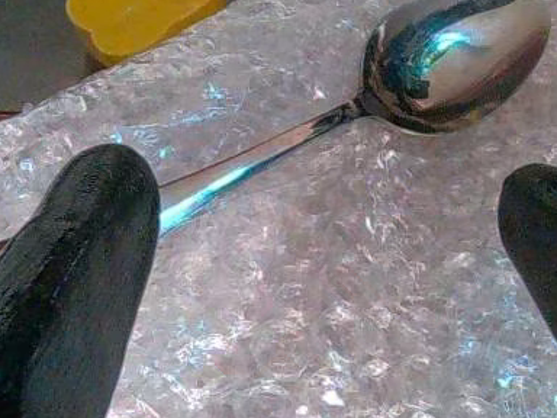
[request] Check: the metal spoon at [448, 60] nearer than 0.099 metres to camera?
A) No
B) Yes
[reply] A
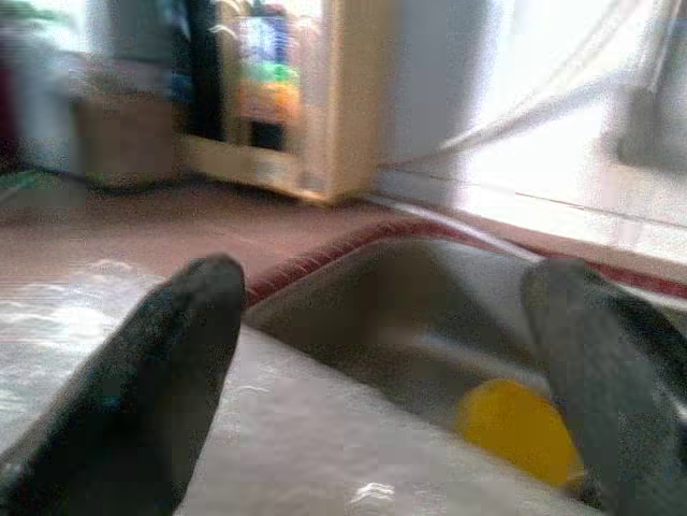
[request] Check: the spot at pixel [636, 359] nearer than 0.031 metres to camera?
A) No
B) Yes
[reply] A
